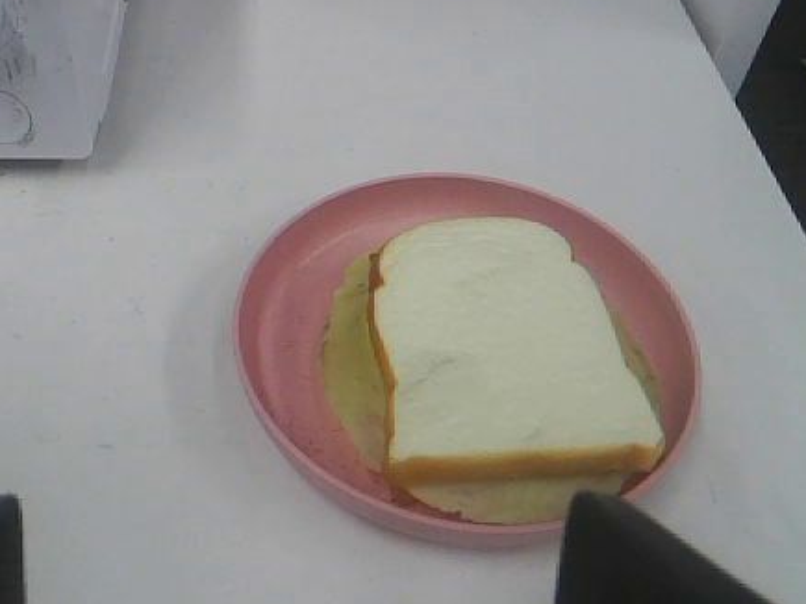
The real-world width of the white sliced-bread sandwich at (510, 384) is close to 10.0 cm.
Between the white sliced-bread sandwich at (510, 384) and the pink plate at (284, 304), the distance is 12.4 cm.
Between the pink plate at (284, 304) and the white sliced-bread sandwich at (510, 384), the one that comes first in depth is the white sliced-bread sandwich.
